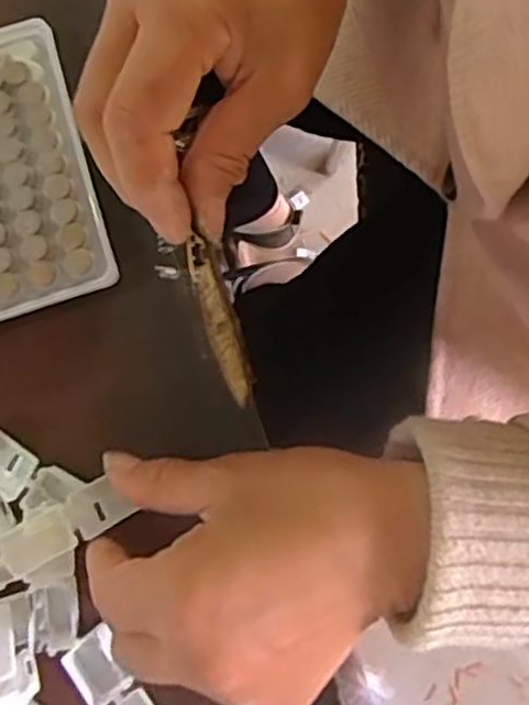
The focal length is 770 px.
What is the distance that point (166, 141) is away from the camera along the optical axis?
219mm

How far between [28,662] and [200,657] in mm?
112

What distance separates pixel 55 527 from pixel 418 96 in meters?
0.265

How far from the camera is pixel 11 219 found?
1.129 ft

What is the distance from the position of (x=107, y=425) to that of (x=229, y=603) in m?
0.114

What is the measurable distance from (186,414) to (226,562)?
0.096 meters

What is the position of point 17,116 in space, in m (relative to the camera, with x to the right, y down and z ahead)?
(-0.112, -0.108, 0.344)

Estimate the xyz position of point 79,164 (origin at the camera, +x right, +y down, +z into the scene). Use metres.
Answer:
(-0.084, -0.087, 0.349)

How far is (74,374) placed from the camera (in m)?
0.351

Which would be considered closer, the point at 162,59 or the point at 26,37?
the point at 162,59

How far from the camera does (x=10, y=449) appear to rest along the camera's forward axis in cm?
35.2

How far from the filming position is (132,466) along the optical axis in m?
0.327

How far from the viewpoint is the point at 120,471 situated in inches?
12.92

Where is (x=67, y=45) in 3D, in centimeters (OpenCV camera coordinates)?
(-9.5, -14.8, 35.5)

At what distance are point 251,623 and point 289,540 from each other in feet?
0.086

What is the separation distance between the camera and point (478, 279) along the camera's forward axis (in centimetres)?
44.2

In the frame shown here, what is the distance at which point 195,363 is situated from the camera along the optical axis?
0.349m

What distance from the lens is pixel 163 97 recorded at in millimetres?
212

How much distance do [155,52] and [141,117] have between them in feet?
0.062
